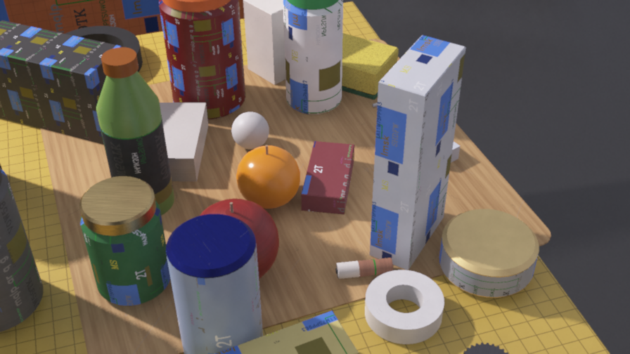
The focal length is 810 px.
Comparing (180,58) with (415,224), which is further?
(180,58)

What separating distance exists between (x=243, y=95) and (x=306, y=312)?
0.319m

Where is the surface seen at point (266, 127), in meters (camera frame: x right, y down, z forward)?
(-0.052, -0.052, 0.860)

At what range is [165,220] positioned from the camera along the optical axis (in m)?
0.791

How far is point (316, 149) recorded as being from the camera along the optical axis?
2.756ft

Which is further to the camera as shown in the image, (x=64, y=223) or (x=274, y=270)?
(x=64, y=223)

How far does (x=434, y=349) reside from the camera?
673mm

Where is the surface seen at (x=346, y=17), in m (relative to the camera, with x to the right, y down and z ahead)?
(0.043, -0.216, 1.099)

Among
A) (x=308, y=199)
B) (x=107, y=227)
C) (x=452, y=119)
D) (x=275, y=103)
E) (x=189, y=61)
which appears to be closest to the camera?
(x=107, y=227)

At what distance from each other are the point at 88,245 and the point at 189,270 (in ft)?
0.440

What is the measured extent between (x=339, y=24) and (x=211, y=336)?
0.389m

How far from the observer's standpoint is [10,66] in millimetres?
861

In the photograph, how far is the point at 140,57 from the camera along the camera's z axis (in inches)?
39.49

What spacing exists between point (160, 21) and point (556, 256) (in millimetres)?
936

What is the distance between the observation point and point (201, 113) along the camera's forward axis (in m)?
0.875

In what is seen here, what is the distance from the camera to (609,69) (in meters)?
2.238

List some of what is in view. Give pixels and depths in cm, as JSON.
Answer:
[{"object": "ball", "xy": [250, 130], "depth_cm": 84.9}, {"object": "battery", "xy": [363, 267], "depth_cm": 72.4}, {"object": "jar", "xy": [125, 240], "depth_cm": 65.4}, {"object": "box", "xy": [414, 148], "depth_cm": 65.0}]

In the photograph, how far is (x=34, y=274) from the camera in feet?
2.274
